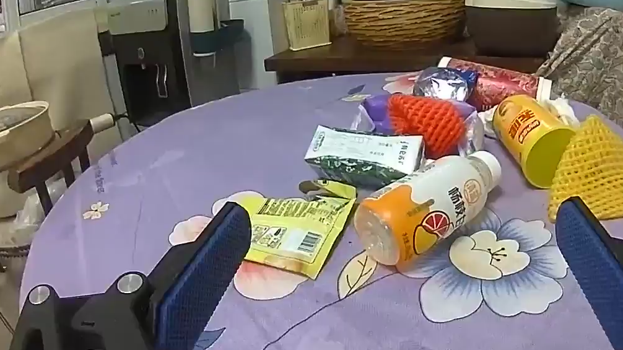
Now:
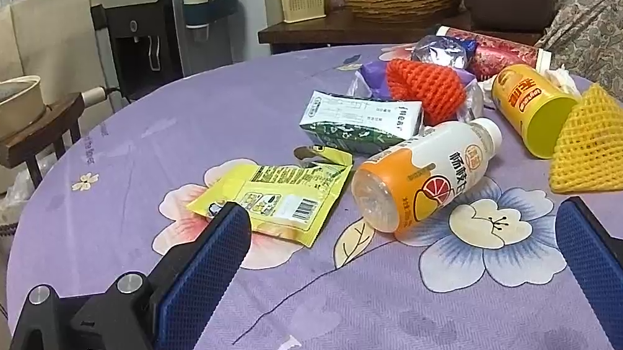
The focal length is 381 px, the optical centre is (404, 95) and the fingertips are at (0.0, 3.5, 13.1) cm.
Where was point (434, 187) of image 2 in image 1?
[433, 222]
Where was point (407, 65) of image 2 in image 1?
[407, 101]
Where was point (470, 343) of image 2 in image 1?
out of view
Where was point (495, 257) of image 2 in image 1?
[493, 288]
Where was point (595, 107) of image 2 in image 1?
[592, 138]
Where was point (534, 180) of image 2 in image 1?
[533, 210]
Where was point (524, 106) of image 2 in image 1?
[523, 138]
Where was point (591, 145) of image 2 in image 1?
[589, 175]
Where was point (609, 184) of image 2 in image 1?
[606, 213]
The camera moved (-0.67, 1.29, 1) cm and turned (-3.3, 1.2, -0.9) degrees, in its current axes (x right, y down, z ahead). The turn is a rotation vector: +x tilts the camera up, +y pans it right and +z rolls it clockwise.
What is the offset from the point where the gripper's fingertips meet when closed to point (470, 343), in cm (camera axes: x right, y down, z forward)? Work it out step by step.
Same point in image 1: out of view, so can't triangulate
Depth by eye ≈ 18.3 cm
Right of the camera ≈ 3.8 cm
Down from the camera ≈ 14.3 cm
Offset = (right, down, depth) - fingertips = (3.8, 14.3, 18.3) - (0.0, 3.5, 13.1) = (3.8, 10.8, 5.2) cm
Between the fingers? no
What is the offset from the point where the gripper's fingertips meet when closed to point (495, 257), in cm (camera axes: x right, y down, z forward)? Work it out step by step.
Same point in image 1: (493, 288)
Lens distortion: too large to triangulate
Depth by eye ≈ 24.6 cm
Right of the camera ≈ 6.5 cm
Down from the camera ≈ 11.4 cm
Offset = (right, down, depth) - fingertips = (6.5, 11.4, 24.6) - (0.0, 3.5, 13.1) = (6.5, 7.9, 11.5) cm
Between the fingers? no
